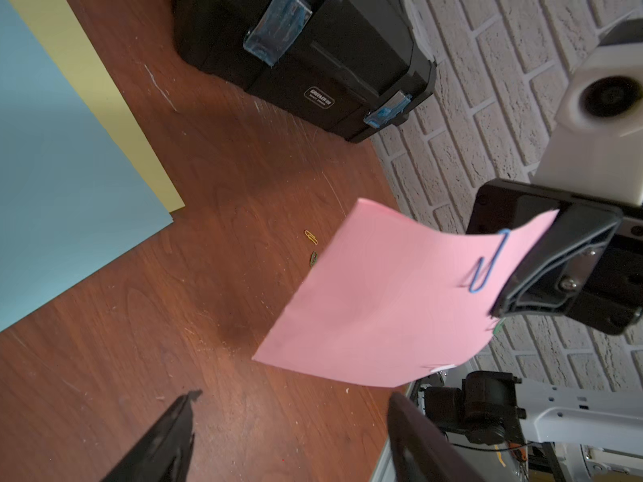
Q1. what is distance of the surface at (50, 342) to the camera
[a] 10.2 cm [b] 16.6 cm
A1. b

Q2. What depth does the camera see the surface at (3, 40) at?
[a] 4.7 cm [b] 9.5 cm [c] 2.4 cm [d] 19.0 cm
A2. d

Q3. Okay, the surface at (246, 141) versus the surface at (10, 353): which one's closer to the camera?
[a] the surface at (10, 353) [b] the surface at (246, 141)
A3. a

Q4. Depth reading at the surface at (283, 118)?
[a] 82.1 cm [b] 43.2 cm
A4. b

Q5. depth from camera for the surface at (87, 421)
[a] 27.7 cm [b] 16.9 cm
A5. b

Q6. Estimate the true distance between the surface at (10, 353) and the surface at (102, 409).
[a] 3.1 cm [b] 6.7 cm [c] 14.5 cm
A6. b

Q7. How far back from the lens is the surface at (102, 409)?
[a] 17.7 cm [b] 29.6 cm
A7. a

